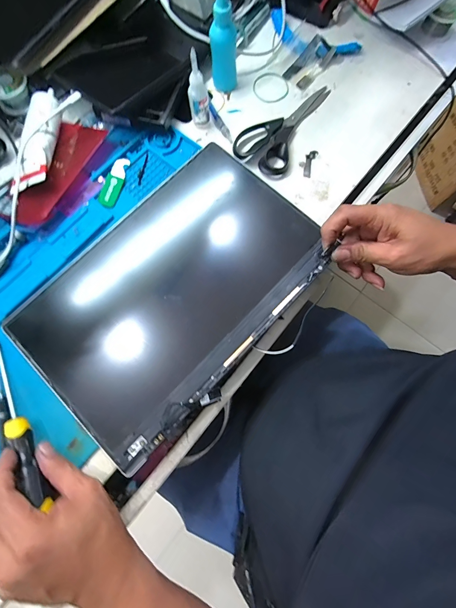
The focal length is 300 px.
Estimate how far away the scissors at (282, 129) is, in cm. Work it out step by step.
Opposite edges: (324, 86), (274, 178)
Physical size across the line of sight: about 14.8 cm
Apparent size = sqrt((324 - 274)^2 + (178 - 86)^2) = 105 px
Depth = focal length * physical size / apparent size = 300 * 14.8 / 105 = 42.3 cm
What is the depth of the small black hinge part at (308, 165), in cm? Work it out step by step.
Opposite edges: (313, 150), (304, 177)
Physical size across the line of sight: about 3.9 cm
Apparent size = sqrt((313 - 304)^2 + (177 - 150)^2) = 28 px
Depth = focal length * physical size / apparent size = 300 * 3.9 / 28 = 41.8 cm
